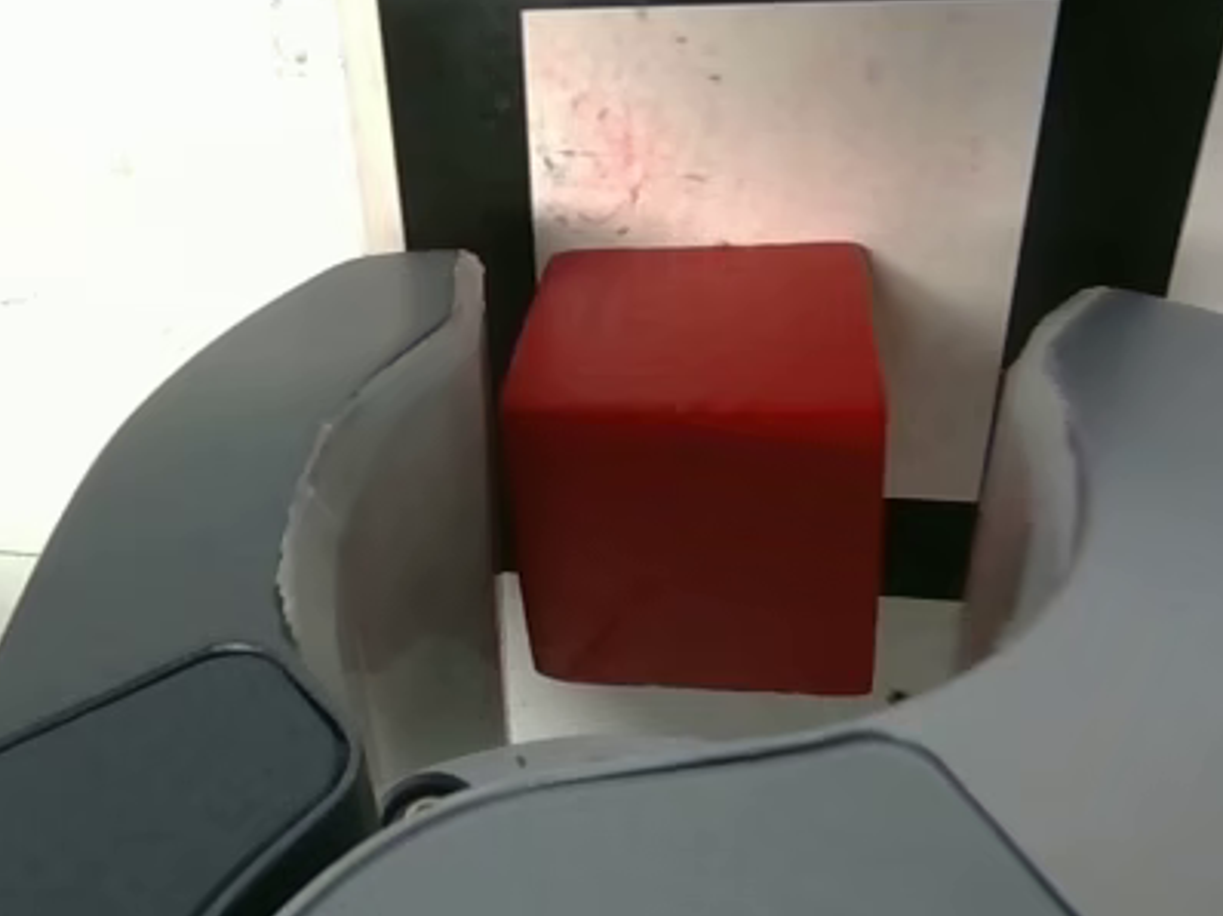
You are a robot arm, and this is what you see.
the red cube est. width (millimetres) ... 39
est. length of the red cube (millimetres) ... 54
